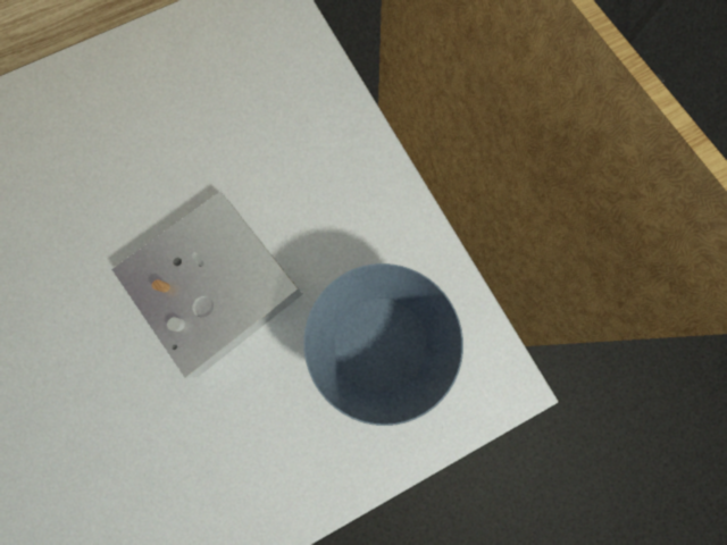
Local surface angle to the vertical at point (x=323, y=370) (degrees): 11
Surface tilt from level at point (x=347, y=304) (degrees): 76
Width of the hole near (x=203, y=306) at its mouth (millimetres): 26
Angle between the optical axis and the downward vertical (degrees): 13
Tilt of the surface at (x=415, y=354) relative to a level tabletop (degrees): 0
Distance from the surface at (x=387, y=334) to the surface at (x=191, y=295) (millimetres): 248
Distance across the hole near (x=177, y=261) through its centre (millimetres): 11
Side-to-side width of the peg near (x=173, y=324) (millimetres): 16
